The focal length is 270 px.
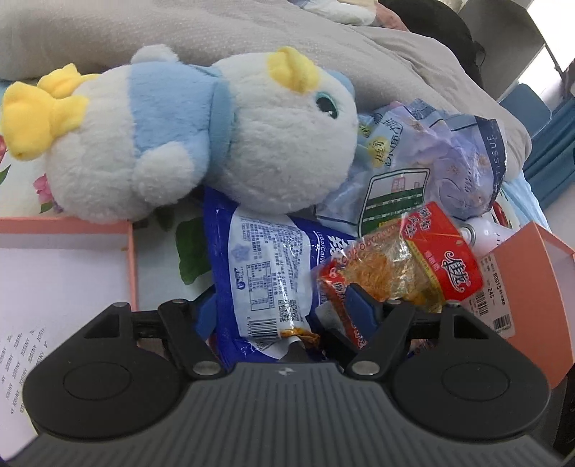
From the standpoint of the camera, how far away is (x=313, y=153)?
15.4 cm

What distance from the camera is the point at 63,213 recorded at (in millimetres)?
115

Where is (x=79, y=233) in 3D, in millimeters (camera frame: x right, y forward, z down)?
(-123, 125, 5)

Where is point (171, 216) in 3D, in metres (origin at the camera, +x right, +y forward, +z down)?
(-0.081, 0.177, -0.006)

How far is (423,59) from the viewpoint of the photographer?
0.483 m

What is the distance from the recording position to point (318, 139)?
153 millimetres

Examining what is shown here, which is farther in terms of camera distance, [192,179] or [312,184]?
[312,184]

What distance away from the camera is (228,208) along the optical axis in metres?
0.161

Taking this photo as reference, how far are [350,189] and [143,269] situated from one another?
0.524ft

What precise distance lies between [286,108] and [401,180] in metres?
0.136

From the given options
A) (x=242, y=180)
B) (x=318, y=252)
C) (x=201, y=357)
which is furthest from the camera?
(x=318, y=252)

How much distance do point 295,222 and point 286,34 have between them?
0.757 feet

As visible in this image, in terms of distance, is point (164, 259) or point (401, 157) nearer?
point (164, 259)

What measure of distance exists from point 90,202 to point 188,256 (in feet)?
0.250

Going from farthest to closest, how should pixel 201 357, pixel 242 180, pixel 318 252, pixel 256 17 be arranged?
1. pixel 256 17
2. pixel 318 252
3. pixel 242 180
4. pixel 201 357

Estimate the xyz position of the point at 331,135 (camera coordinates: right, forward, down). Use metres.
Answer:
(0.027, 0.159, -0.056)

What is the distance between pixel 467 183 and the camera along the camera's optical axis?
9.25 inches

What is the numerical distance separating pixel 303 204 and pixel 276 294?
6.5 cm

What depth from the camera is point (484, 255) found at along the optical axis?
227 millimetres

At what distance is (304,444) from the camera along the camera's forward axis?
0.121ft

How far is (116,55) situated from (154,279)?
219mm

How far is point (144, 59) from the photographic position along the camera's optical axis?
5.12 inches
